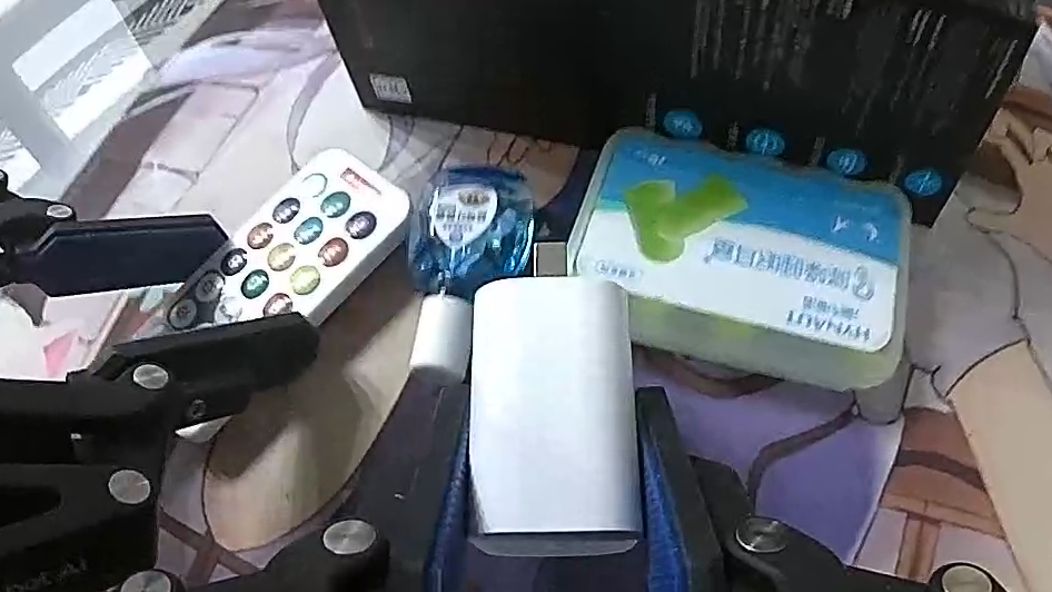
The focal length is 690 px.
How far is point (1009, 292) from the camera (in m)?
0.15
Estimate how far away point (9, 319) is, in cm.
17.6
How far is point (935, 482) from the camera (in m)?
0.13
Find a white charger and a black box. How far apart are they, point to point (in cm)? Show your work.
White charger: at (553, 402), depth ≈ 10.5 cm
Black box: at (850, 25), depth ≈ 12.2 cm
Offset across the image ≈ 9.0 cm
Depth offset = 12.2 - 10.5 = 1.7 cm
Straight-line distance = √(offset across the image² + depth offset²) = √(9.0² + 1.7²) = 9.2 cm
